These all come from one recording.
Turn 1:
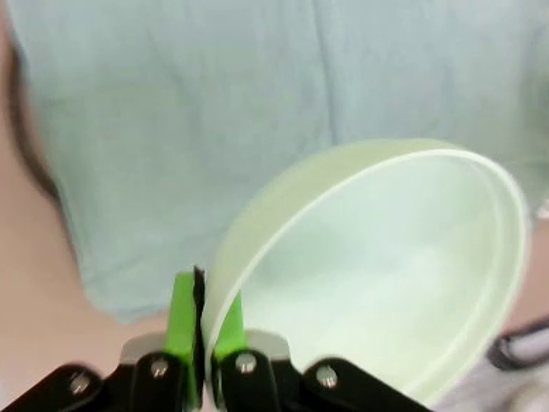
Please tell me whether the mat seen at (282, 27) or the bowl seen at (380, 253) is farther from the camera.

the mat

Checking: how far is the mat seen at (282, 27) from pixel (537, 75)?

approx. 220 millimetres

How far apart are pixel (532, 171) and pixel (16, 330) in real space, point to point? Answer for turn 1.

approx. 459 millimetres

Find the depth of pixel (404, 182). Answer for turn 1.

approx. 159 millimetres

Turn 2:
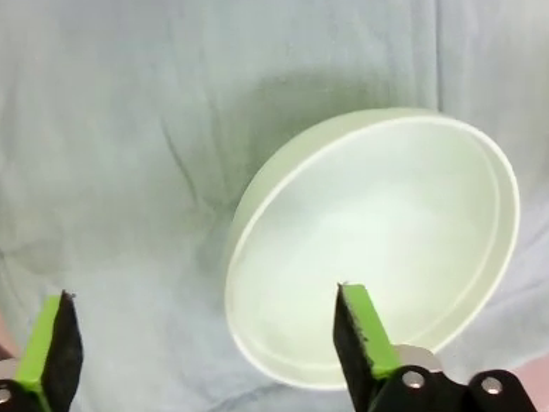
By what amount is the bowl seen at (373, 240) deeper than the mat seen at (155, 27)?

approx. 47 millimetres

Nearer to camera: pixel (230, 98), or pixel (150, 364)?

pixel (230, 98)

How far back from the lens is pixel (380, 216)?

approx. 207 millimetres

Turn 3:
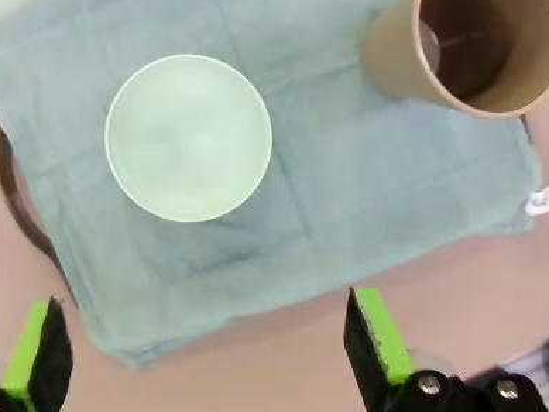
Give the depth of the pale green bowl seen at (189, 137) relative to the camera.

approx. 386 millimetres

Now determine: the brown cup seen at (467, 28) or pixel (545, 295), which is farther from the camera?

pixel (545, 295)

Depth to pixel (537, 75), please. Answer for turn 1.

approx. 380 millimetres

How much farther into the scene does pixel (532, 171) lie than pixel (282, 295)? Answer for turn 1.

approx. 227 millimetres

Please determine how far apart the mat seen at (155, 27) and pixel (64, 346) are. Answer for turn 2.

approx. 108 millimetres

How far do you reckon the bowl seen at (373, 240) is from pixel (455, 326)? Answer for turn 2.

approx. 52 millimetres

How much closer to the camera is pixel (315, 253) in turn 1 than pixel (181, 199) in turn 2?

32 millimetres

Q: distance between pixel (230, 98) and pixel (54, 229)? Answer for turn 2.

approx. 86 millimetres

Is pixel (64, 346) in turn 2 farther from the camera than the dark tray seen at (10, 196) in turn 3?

no

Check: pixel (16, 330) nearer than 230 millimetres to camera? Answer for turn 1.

no

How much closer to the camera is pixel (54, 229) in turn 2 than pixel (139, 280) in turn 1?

181 millimetres

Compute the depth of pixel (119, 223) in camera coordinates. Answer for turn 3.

approx. 405 millimetres

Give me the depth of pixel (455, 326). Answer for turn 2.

approx. 206 millimetres

